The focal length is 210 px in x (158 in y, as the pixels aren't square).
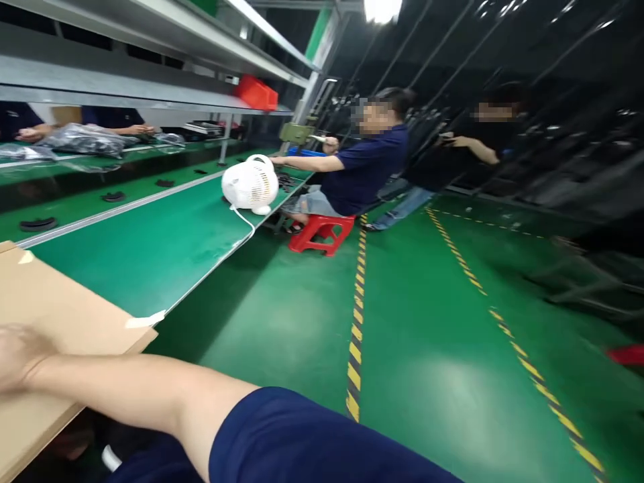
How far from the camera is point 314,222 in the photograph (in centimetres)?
178.7

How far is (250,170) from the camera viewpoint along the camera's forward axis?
65.3cm

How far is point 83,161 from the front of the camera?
0.724m

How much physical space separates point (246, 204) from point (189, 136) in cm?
135.5

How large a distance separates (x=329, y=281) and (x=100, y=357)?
1.551 metres

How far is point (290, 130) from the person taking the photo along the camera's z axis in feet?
4.457

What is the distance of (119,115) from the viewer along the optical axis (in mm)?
1064

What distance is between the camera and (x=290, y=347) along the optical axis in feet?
3.741

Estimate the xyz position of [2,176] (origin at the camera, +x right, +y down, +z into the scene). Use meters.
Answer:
(-1.456, -0.428, 0.496)

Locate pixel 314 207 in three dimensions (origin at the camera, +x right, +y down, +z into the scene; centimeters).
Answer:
(-5.8, -31.9, 158.6)

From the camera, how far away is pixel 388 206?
2.705m

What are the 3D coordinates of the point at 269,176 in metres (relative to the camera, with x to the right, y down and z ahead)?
(-0.161, -0.282, 0.676)

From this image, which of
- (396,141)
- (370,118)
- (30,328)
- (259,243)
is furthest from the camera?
(259,243)

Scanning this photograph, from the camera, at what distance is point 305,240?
5.992ft

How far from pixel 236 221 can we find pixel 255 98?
0.982m

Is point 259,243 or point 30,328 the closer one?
point 30,328

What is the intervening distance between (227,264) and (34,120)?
1.528 meters

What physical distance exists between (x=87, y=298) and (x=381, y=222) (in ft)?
9.648

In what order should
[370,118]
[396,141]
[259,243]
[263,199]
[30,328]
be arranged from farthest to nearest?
[259,243] > [396,141] > [370,118] > [263,199] > [30,328]

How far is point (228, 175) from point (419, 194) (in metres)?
2.047

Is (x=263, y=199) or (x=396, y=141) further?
(x=396, y=141)

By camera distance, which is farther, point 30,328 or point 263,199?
point 263,199

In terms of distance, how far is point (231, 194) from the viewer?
0.697 m
